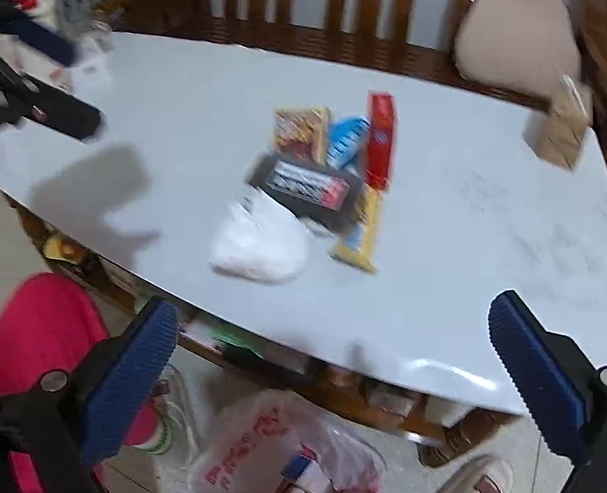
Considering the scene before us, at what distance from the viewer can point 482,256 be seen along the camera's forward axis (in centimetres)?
34.1

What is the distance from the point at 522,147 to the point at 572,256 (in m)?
0.19

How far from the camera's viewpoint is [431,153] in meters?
0.44

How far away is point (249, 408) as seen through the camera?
0.54 m

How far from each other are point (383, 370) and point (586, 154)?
17.08 inches

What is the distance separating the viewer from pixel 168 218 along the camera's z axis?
0.38 m

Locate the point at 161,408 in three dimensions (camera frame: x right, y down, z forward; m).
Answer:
(-0.266, 0.308, 0.660)

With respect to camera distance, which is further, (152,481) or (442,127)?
(152,481)

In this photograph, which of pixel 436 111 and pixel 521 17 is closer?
pixel 436 111

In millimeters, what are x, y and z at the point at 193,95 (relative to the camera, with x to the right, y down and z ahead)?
(-168, -220, 544)

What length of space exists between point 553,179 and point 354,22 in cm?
112.6

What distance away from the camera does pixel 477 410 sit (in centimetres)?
45.4

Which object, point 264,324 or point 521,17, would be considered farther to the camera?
point 521,17

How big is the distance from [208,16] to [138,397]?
179.2 centimetres

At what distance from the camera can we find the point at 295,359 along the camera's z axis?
1.918 ft

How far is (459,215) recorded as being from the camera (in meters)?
0.38

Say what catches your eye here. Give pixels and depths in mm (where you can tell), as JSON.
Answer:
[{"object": "yellow wrapper", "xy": [359, 236], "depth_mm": 331}, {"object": "white table", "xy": [495, 227], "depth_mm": 363}, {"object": "beige cushion", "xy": [519, 35], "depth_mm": 926}, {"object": "grey flat box", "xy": [306, 183], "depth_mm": 348}, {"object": "red packet", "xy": [381, 147], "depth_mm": 360}, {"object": "clear plastic bag", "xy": [286, 476]}]

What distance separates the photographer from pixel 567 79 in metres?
0.43
